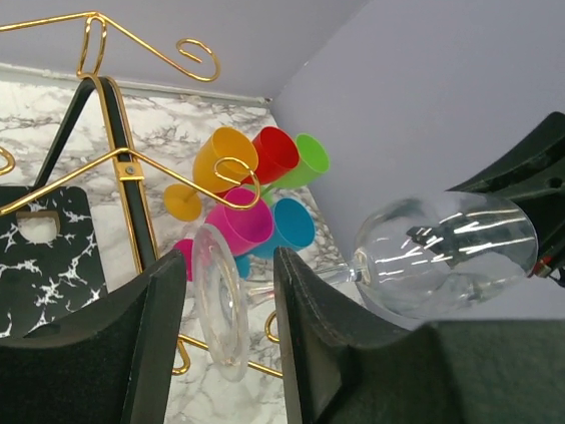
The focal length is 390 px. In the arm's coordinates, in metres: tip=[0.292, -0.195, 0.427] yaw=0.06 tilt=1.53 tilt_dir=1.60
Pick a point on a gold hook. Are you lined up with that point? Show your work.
Gold hook: at (91, 16)
Where the gripper would land if it went straight down: (21, 412)
Gap right in the picture ≈ -0.080 m (measured parallel to the ground, though from here the point appears right of the landing spot)
Gap up in the picture ≈ 0.274 m
Picture right, in the arm's axes = (cos(yaw), sin(yaw)) = (cos(0.06), sin(0.06)) = (0.998, 0.060)
Picture up, in the arm's axes = (-sin(yaw), cos(yaw)) = (-0.060, 0.998)
Move = gap right × picture right + gap up × picture up = -0.080 × (0.998, 0.060) + 0.274 × (-0.060, 0.998) = (-0.096, 0.269) m
New position = tip + move = (0.292, -0.195) + (-0.096, 0.269) = (0.196, 0.074) m
Distance to move = √((-0.096)² + 0.269²) = 0.286 m
Lined up (within 0.02 m)? 0.286 ≥ 0.02, so no
